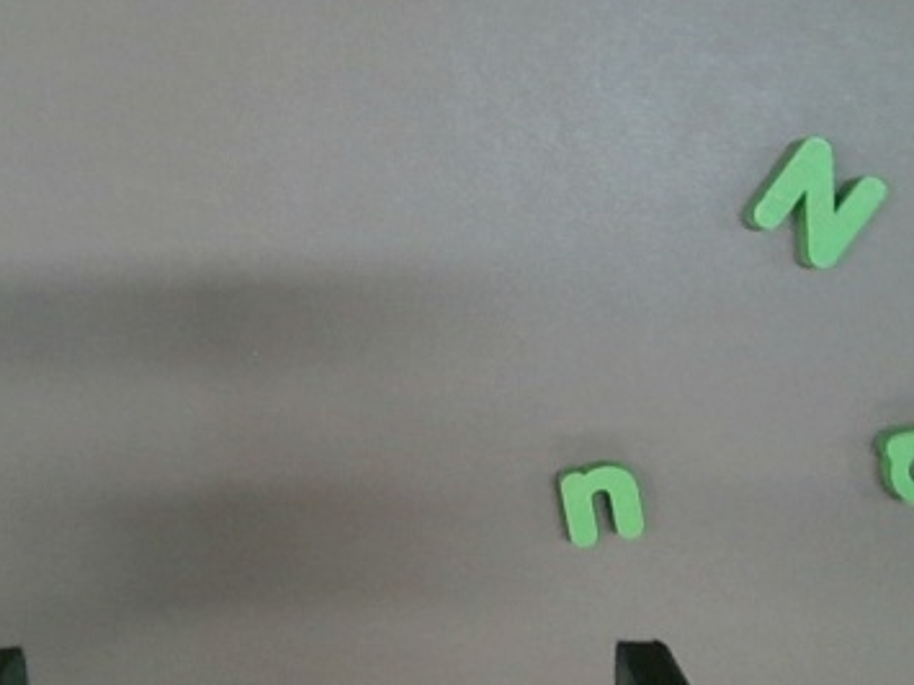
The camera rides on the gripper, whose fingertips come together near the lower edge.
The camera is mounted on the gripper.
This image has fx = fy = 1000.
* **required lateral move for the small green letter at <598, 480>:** Right.
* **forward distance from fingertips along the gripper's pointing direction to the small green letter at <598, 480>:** 0.144 metres.
